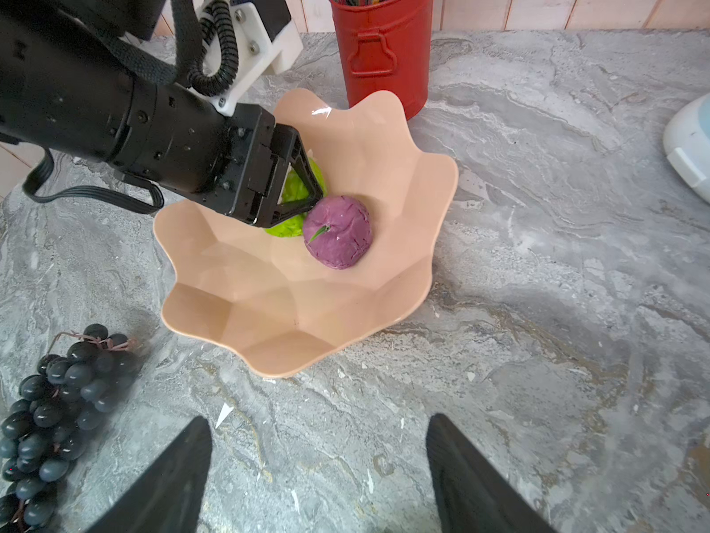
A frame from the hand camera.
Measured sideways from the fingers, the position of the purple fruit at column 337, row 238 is 19 mm to the right.
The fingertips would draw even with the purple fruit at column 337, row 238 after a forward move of 150 mm.
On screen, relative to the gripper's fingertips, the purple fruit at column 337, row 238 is higher.
